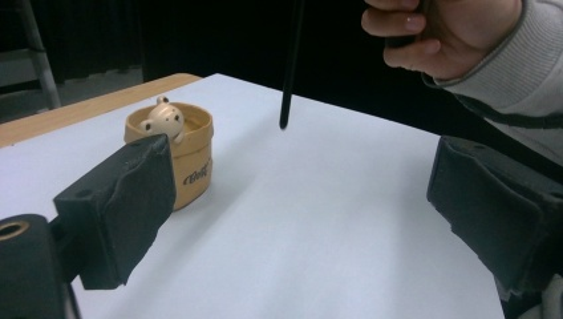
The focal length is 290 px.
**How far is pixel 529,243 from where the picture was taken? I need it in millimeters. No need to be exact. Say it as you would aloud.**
Sixty-four millimetres

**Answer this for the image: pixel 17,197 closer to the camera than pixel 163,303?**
No

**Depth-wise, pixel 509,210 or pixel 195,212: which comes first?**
Pixel 509,210

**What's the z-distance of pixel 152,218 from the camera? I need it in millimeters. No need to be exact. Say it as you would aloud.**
Seventy-three millimetres

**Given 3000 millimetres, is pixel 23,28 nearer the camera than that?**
Yes

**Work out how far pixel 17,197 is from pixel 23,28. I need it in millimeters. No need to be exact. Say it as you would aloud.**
One thousand seven hundred ninety-four millimetres

